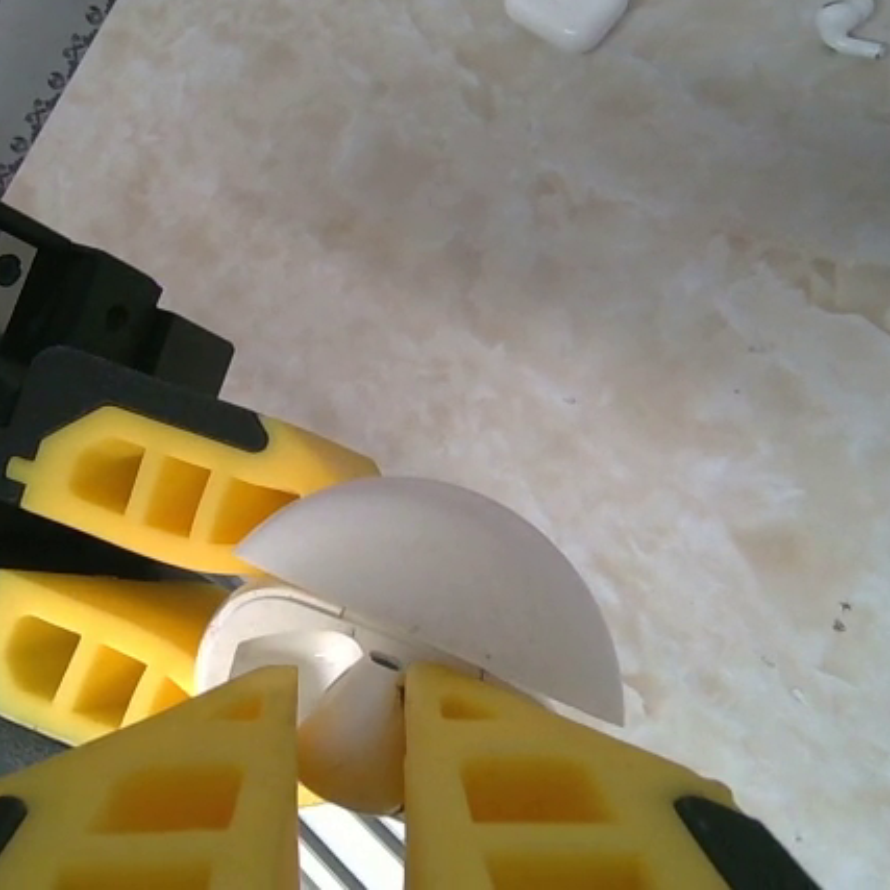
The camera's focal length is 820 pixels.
Q1. Exercise: find the lateral displacement from the fingertips to the earbud at (841, 19).
A1. 21.9 centimeters to the right

Q2. How far above or below the gripper's pointing line is the earbud at (841, 19) in the wrist camera image?
A2. 6.7 centimeters up

Q3. So how far away from us is the earbud at (841, 19) in this picture?
A3. 35.9 centimeters

